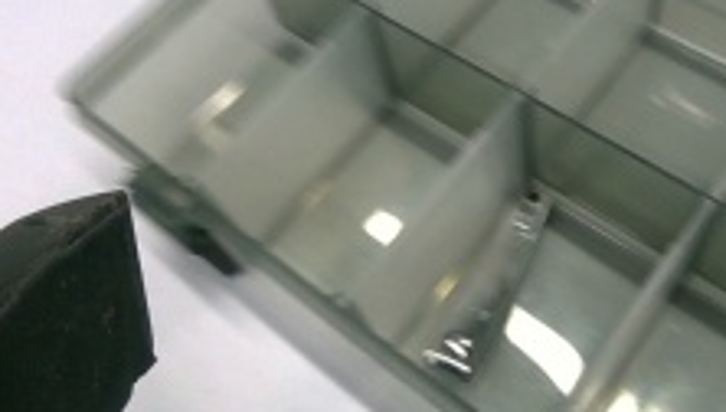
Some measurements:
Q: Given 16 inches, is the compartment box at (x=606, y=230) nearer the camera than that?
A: Yep.
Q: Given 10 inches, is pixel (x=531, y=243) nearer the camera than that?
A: Yep.
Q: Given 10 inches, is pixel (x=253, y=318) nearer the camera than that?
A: Yep.
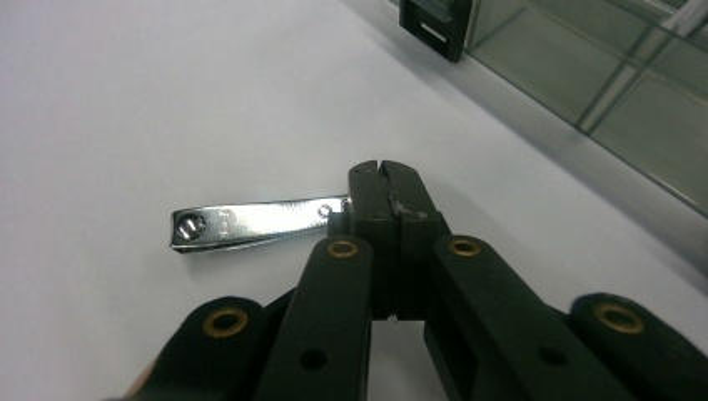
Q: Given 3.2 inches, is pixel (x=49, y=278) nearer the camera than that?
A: Nope.
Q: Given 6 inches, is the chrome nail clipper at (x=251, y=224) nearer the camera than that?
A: Yep.
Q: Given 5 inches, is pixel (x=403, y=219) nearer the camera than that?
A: Yep.
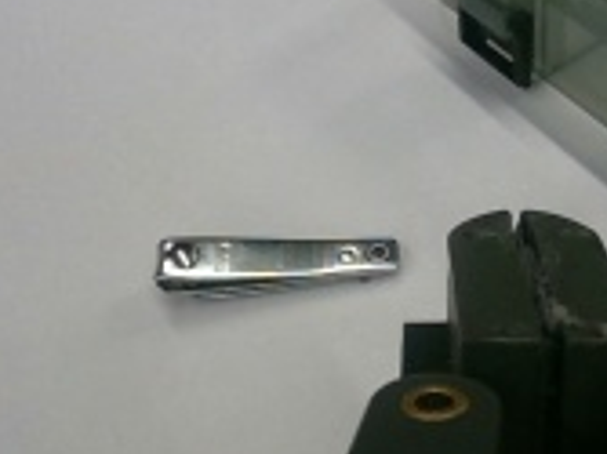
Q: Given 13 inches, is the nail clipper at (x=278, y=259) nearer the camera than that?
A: Yep.
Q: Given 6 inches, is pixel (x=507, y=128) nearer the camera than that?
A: Nope.
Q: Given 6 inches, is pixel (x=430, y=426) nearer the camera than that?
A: Yep.
